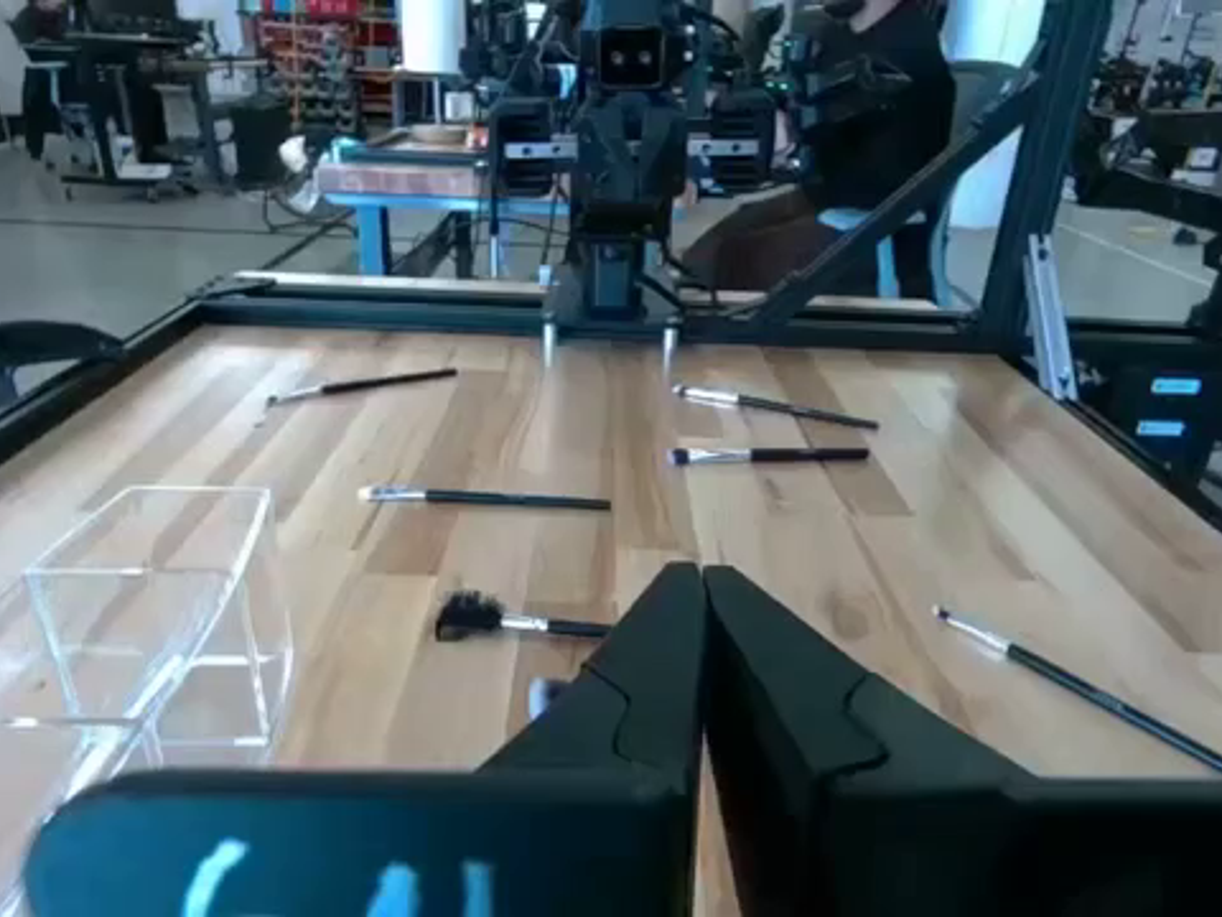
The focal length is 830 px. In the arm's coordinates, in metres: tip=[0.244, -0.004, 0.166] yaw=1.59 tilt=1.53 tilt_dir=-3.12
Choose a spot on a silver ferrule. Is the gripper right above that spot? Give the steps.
Silver ferrule: at (955, 622)
Going straight down, the gripper lands: below the image
Gap right in the image ≈ 0.146 m
Gap up in the image ≈ 0.239 m
Image right, in the arm's axes = (cos(yaw), sin(yaw)) = (cos(1.59), sin(1.59)) = (-0.019, 1.000)
Image up, in the arm's axes = (-sin(yaw), cos(yaw)) = (-1.000, -0.019)
Move = gap right · image right + gap up · image up = 0.146 · (-0.019, 1.000) + 0.239 · (-1.000, -0.019) = (-0.242, 0.141) m
Target = tip + move = (0.244, -0.004) + (-0.242, 0.141) = (0.002, 0.137) m
Length of the move = √((-0.242)² + 0.141²) = 0.280 m
Lined up (within 0.02 m)? 0.280 ≥ 0.02, so no
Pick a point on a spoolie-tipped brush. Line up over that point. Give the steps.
Spoolie-tipped brush: at (469, 612)
Going straight down, the gripper lands: below the image
Gap right in the image ≈ -0.082 m
Gap up in the image ≈ 0.226 m
Image right, in the arm's axes = (cos(yaw), sin(yaw)) = (cos(1.59), sin(1.59)) = (-0.019, 1.000)
Image up, in the arm's axes = (-sin(yaw), cos(yaw)) = (-1.000, -0.019)
Move = gap right · image right + gap up · image up = -0.082 · (-0.019, 1.000) + 0.226 · (-1.000, -0.019) = (-0.224, -0.086) m
Target = tip + move = (0.244, -0.004) + (-0.224, -0.086) = (0.020, -0.090) m
Length of the move = √((-0.224)² + (-0.086)²) = 0.240 m
Lined up to begin with (within 0.02 m)? 0.240 ≥ 0.02, so no
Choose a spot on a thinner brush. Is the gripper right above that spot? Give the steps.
Thinner brush: at (1014, 650)
Going straight down, the gripper lands: below the image
Gap right in the image ≈ 0.164 m
Gap up in the image ≈ 0.218 m
Image right, in the arm's axes = (cos(yaw), sin(yaw)) = (cos(1.59), sin(1.59)) = (-0.019, 1.000)
Image up, in the arm's axes = (-sin(yaw), cos(yaw)) = (-1.000, -0.019)
Move = gap right · image right + gap up · image up = 0.164 · (-0.019, 1.000) + 0.218 · (-1.000, -0.019) = (-0.221, 0.160) m
Target = tip + move = (0.244, -0.004) + (-0.221, 0.160) = (0.023, 0.156) m
Length of the move = √((-0.221)² + 0.160²) = 0.273 m
Lined up (within 0.02 m)? 0.273 ≥ 0.02, so no
